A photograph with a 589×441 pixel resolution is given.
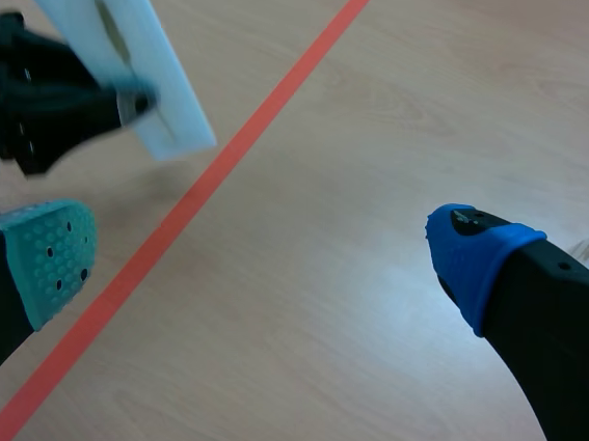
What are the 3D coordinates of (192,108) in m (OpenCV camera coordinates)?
(-0.071, -0.078, 0.280)

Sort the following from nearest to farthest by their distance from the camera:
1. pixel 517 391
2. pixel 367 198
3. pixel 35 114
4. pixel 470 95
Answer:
pixel 35 114 → pixel 517 391 → pixel 367 198 → pixel 470 95

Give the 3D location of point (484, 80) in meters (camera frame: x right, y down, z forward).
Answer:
(0.194, -0.143, 0.404)

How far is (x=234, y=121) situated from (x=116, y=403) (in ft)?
0.85

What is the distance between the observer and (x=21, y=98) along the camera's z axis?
22.6cm

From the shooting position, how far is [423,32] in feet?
1.44

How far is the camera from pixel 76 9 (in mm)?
208

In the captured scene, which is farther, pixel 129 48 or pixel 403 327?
pixel 403 327

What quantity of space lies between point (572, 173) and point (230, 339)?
327 millimetres

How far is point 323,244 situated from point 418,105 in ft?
0.57

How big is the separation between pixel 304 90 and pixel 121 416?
324 mm

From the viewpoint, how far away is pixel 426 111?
390mm

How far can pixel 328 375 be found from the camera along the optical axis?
293 millimetres

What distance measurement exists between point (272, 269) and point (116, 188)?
16.2 cm

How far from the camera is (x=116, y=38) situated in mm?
226

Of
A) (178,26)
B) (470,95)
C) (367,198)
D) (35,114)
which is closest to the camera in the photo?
(35,114)

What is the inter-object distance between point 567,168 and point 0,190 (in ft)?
1.69

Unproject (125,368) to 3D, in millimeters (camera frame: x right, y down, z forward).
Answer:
(-124, 109, 300)

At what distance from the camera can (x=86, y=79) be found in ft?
0.84

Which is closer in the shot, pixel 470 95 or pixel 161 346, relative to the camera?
pixel 161 346

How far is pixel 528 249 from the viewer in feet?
0.26

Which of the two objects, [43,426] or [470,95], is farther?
[470,95]

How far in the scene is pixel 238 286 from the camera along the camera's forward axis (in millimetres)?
325
